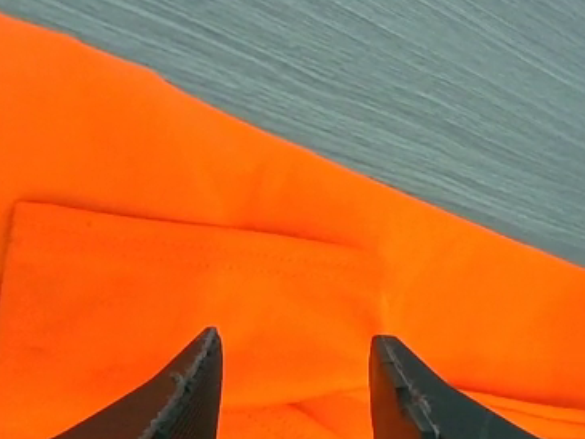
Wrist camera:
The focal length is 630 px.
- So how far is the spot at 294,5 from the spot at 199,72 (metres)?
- 0.06 metres
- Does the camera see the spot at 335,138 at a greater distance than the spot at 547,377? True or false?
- false
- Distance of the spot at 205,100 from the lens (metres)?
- 0.26 metres
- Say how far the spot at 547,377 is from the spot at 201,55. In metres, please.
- 0.25 metres
